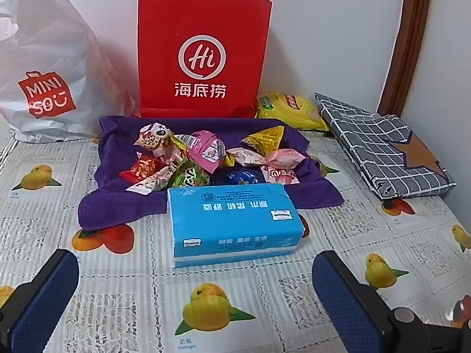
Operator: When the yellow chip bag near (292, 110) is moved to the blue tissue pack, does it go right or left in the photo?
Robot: Left.
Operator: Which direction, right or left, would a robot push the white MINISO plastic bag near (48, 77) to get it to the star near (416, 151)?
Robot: Right.
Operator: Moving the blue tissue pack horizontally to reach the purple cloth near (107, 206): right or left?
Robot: Left.
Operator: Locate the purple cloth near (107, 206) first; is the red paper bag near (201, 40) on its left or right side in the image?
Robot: Right.
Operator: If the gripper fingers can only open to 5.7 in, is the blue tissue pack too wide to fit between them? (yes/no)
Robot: No.
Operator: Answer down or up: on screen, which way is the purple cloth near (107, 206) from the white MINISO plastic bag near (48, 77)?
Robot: Down.
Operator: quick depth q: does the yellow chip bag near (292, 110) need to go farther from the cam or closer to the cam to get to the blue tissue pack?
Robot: Closer.
